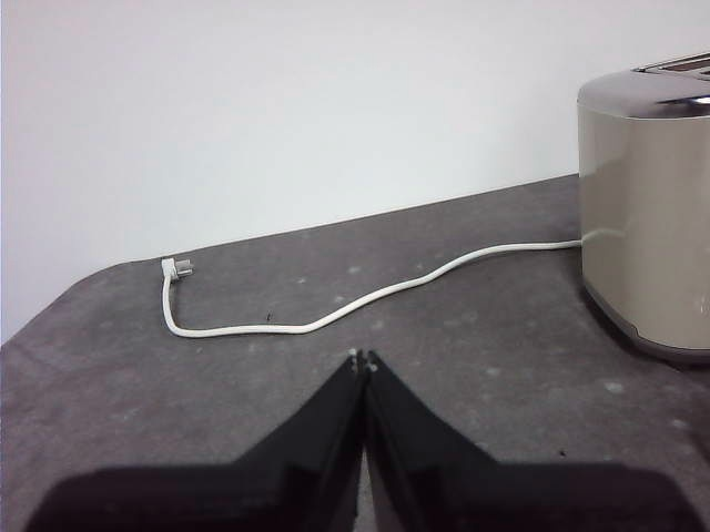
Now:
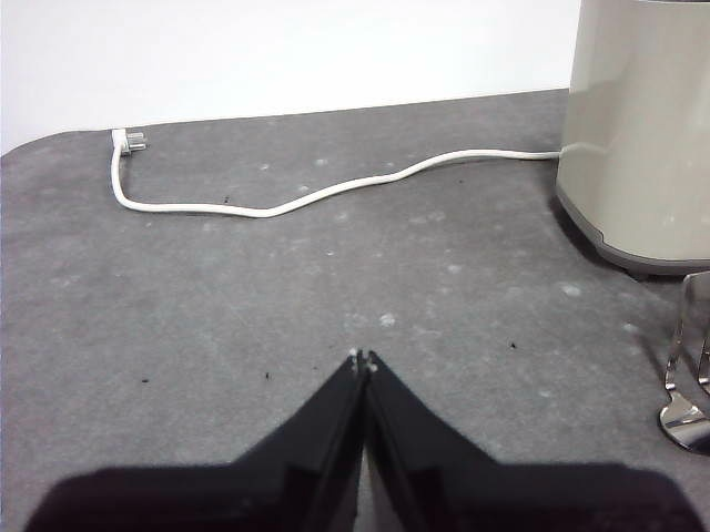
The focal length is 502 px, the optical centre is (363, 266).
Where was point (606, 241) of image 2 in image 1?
[639, 333]
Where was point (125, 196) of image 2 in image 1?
[176, 324]
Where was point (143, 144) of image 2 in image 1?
[190, 270]
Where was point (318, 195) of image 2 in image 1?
[354, 305]
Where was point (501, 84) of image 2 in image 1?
[518, 175]
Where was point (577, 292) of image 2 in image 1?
[620, 388]
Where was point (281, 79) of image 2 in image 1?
[310, 195]
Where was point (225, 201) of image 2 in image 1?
[268, 319]
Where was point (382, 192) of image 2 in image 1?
[414, 296]
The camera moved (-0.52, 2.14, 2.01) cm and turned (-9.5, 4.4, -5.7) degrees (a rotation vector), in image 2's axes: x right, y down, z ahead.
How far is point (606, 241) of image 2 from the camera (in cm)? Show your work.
In image 1: (639, 333)
Lens distortion: small
Corrected for the turn = (639, 333) rotated by (9.5, -4.4, 5.7) degrees = (584, 272)
Parallax in y = 272 - 241 = 31 px
Pixels from centre = 272 - 266 = 6 px
Depth = (focal length · move down - pixels from centre · move ahead) / parallax = (502 · 2.14 - 6 · 2.01) / 31 = (1074.28 - 12.06) / 31 = 1062.22 / 31 = 34.3 cm
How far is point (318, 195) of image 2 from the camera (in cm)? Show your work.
In image 1: (354, 305)
Lens distortion: small
Corrected for the turn = (354, 305) rotated by (9.5, -4.4, 5.7) degrees = (316, 219)
Parallax in y = 219 - 195 = 24 px
Pixels from centre = 219 - 266 = -47 px
Depth = (focal length · move down - pixels from centre · move ahead) / parallax = (502 · 2.14 - (-47) · 2.01) / 24 = (1074.28 - (-94.47)) / 24 = 1168.75 / 24 = 48.7 cm
